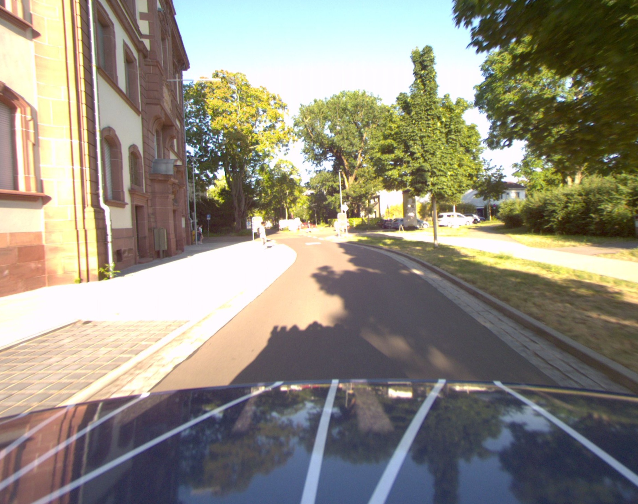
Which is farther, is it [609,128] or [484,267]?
[484,267]

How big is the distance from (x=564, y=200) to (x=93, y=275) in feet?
61.5

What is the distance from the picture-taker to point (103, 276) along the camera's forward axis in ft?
31.5

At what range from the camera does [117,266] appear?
454 inches

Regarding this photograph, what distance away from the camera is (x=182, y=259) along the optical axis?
15969 millimetres

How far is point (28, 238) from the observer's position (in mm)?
8277

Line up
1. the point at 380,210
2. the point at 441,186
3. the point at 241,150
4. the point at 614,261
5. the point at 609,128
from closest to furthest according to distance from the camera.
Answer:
the point at 609,128
the point at 614,261
the point at 441,186
the point at 241,150
the point at 380,210

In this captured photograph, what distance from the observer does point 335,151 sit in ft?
173

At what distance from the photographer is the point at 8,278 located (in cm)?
782

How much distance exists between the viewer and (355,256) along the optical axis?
14664mm

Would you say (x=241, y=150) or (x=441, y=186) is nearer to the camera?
(x=441, y=186)

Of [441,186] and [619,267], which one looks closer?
[619,267]

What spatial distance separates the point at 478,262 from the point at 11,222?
12806 millimetres

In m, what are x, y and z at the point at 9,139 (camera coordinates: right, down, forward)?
(-7.56, -2.79, 7.94)

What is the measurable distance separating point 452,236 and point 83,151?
19763 mm

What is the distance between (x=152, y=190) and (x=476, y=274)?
14.7 m

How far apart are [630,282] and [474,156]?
18.7 meters

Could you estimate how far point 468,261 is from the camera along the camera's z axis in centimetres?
1069

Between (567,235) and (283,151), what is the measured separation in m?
36.6

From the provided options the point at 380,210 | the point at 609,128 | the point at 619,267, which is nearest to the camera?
the point at 609,128

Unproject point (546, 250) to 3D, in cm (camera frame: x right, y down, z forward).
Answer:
(900, -8, 1202)

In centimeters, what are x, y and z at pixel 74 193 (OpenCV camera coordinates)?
(-664, -164, 888)

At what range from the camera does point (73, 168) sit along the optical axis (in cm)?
883
